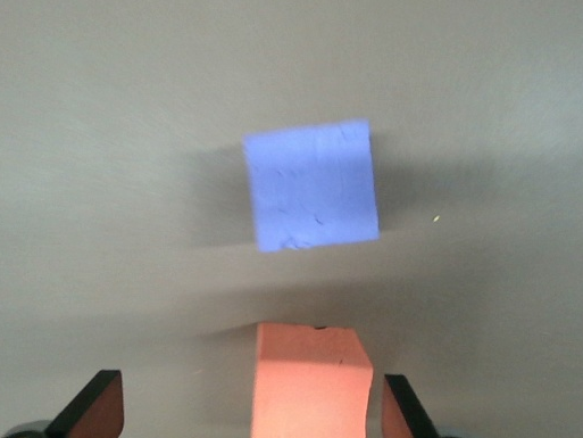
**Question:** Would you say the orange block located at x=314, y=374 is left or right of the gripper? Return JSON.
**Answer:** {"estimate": "right"}

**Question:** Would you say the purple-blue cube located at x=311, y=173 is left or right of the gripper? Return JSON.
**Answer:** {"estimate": "right"}

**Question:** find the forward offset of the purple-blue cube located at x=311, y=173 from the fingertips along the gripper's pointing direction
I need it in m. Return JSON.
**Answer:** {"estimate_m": 0.062}

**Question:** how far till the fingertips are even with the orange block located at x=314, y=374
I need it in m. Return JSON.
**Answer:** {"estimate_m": 0.069}

